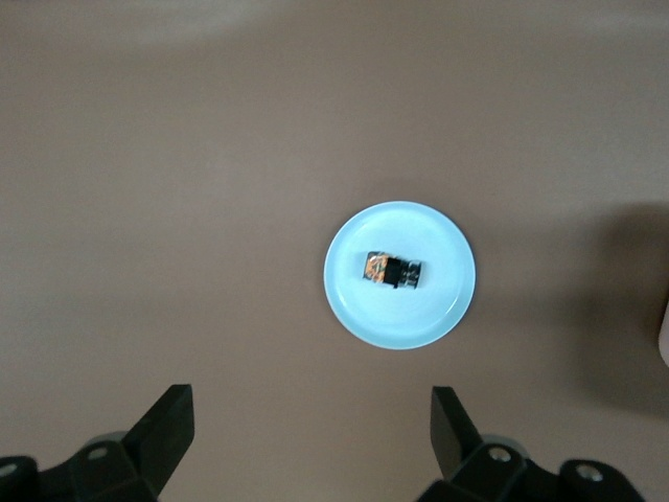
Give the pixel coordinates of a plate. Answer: (402, 319)
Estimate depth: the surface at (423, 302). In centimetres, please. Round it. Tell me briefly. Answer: Somewhere near 52 centimetres.
